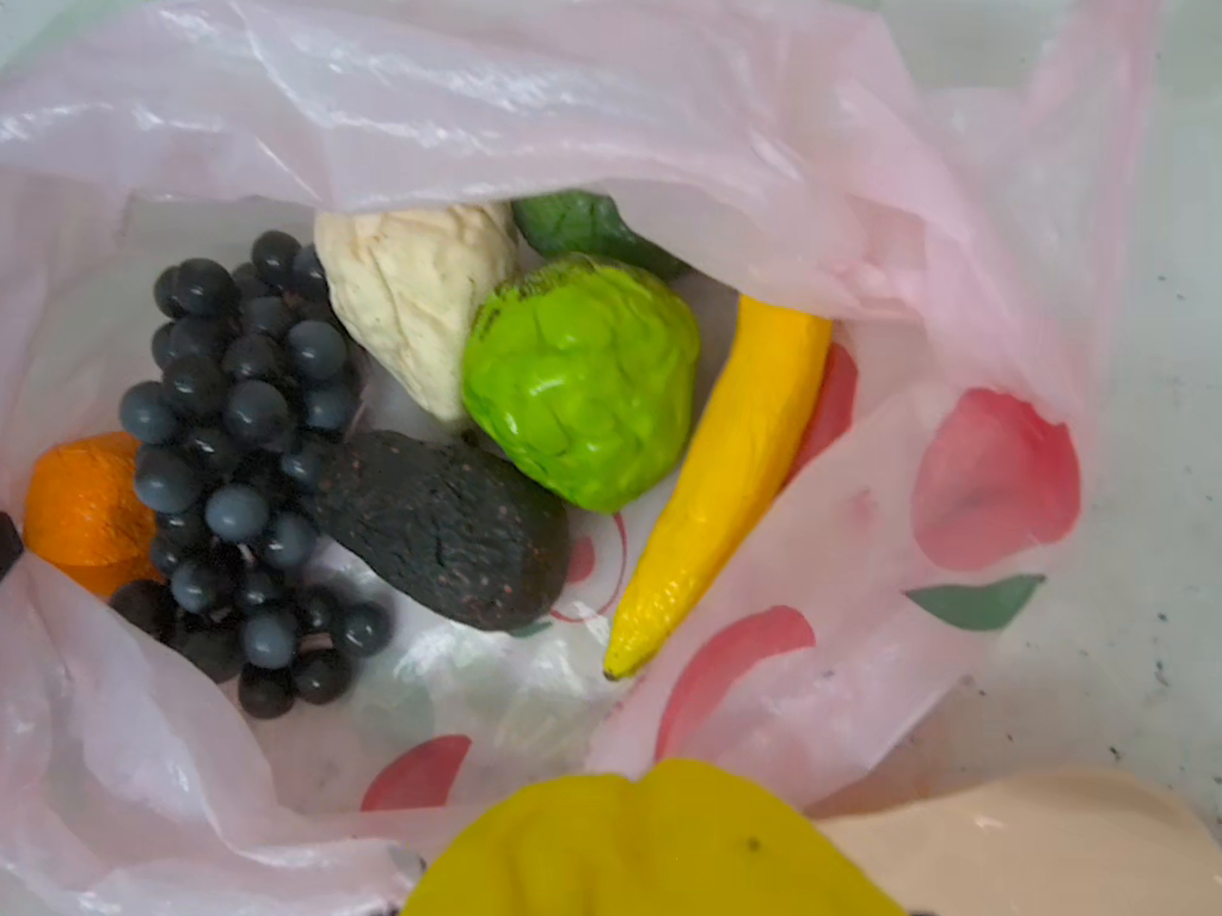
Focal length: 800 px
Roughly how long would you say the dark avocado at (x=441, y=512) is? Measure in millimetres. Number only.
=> 81
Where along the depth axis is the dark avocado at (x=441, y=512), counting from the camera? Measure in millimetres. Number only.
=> 234
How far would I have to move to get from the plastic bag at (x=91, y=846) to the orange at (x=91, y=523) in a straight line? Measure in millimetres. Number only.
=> 96
